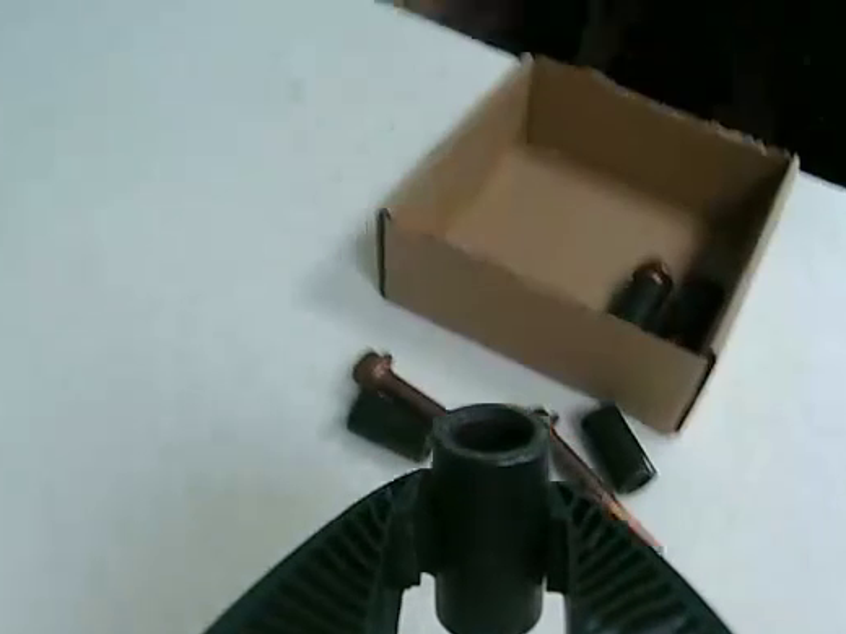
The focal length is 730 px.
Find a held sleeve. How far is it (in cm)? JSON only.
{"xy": [485, 517], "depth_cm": 12.2}
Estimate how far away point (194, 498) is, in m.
0.27
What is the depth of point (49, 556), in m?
0.25
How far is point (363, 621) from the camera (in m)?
0.10
